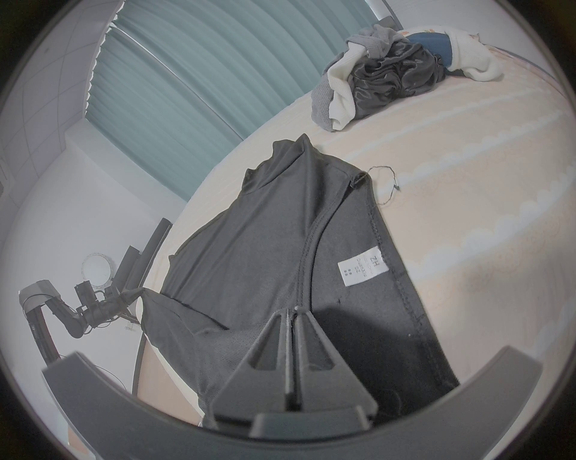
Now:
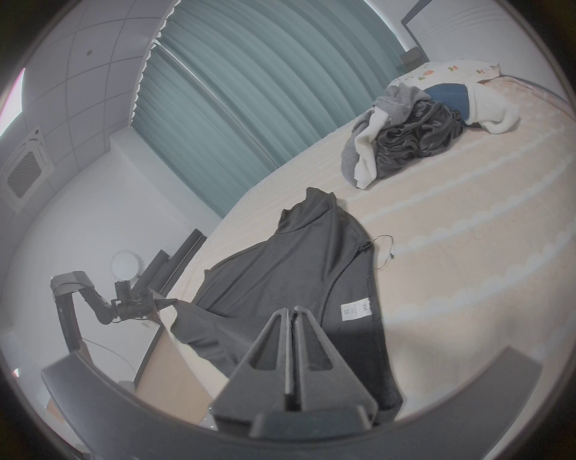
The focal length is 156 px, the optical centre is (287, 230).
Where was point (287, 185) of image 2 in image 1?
[252, 150]
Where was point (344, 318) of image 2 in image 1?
[346, 282]
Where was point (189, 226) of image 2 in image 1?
[155, 216]
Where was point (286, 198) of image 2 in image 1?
[251, 161]
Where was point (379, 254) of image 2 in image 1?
[378, 188]
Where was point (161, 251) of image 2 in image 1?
[130, 247]
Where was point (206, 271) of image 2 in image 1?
[171, 257]
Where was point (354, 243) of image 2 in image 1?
[340, 182]
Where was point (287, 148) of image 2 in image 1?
[252, 121]
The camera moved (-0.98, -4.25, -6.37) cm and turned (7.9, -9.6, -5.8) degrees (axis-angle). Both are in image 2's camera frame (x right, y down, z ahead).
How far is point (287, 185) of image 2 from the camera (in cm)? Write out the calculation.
Same point in image 1: (252, 150)
Lens distortion: too large to triangulate
Depth by eye ≈ 71.4 cm
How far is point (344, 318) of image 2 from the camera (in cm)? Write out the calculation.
Same point in image 1: (346, 282)
Lens distortion: too large to triangulate
Depth by eye ≈ 15.2 cm
